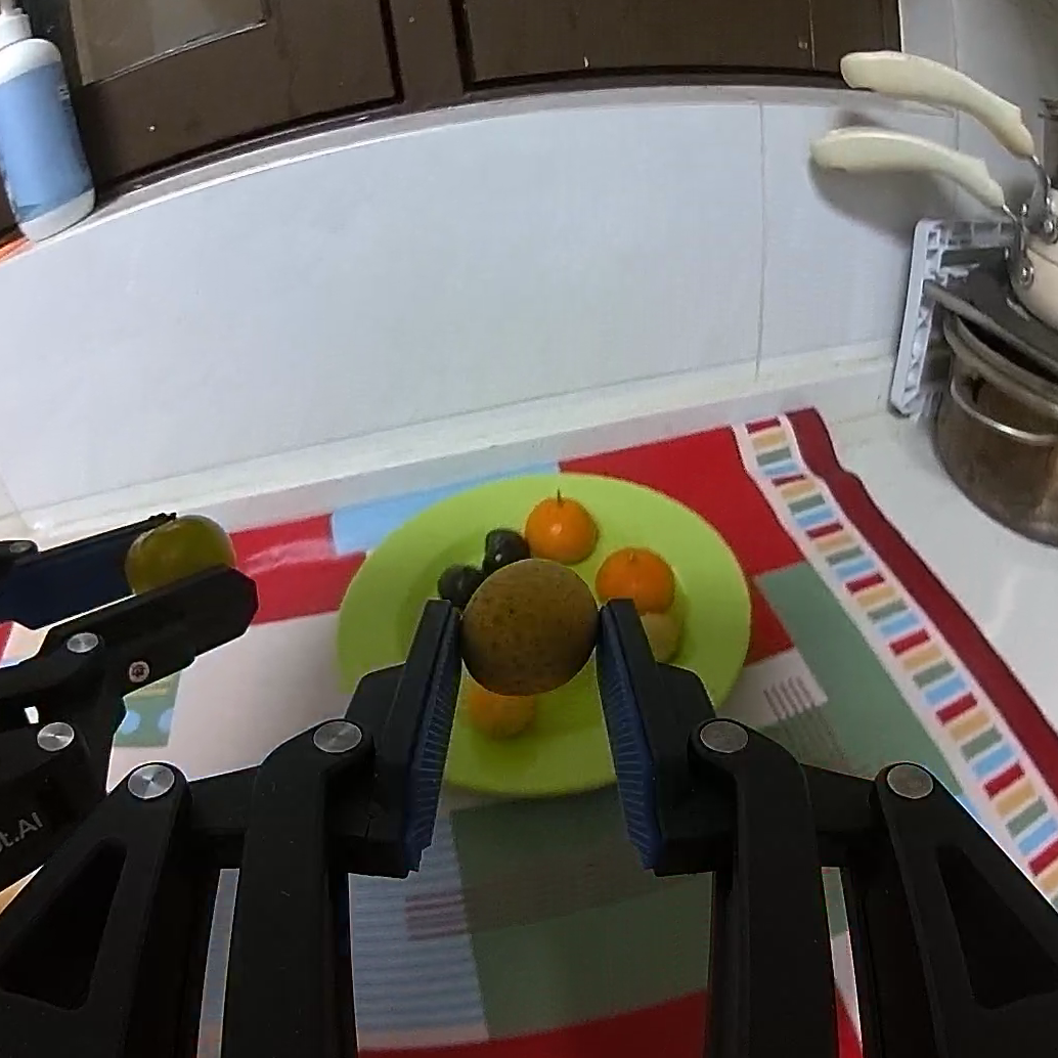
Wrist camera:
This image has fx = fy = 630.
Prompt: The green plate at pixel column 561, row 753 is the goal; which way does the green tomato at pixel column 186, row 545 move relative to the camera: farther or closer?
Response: farther

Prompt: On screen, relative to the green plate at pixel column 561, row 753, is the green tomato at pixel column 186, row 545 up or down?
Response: up

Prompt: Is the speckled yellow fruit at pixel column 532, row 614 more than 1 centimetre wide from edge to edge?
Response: yes

